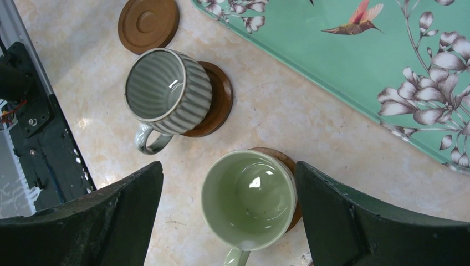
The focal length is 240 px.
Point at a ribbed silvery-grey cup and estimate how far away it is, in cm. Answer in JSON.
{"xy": [168, 88], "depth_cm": 33.4}
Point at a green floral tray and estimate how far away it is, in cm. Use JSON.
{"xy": [394, 68], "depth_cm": 27.2}
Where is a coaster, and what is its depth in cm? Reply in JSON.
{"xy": [149, 18], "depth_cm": 38.5}
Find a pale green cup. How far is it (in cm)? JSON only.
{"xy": [249, 197], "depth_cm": 29.6}
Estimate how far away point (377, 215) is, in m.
0.071
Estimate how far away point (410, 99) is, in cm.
26.3
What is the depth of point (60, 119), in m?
0.422
